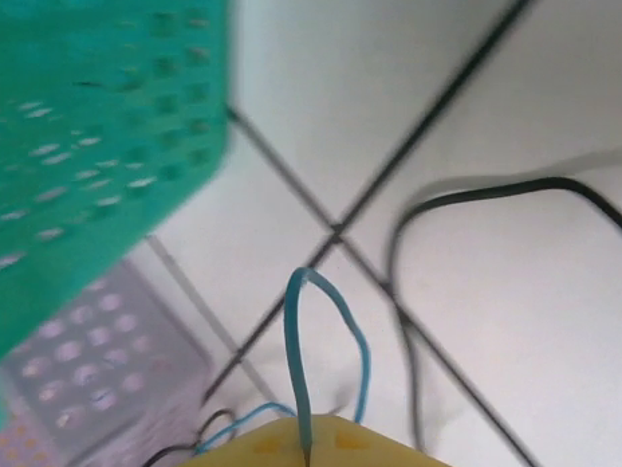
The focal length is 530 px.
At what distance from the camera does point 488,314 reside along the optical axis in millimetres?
142

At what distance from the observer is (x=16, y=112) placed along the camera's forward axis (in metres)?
0.103

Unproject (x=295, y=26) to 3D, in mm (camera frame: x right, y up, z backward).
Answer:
(-4, 58, -151)

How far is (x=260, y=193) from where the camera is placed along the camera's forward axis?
18.8 centimetres

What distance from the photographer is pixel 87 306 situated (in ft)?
0.838

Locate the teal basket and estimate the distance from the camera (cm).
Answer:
(42, 112), 10.9 cm

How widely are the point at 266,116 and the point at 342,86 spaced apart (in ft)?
0.111

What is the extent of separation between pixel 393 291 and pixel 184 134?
0.259 feet

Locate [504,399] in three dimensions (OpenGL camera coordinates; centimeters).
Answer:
(5.4, -4.6, -14.8)

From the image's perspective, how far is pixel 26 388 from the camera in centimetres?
21.4

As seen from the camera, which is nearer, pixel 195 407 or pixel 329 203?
pixel 329 203

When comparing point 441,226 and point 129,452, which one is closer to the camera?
point 441,226

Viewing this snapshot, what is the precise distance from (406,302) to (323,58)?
0.244 feet

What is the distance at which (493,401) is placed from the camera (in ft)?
0.494

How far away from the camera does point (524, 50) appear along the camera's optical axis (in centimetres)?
11.2

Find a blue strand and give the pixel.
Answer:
(296, 353)

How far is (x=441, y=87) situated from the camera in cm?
12.8

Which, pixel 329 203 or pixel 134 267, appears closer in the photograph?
pixel 329 203

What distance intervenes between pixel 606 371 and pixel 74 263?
13.3cm
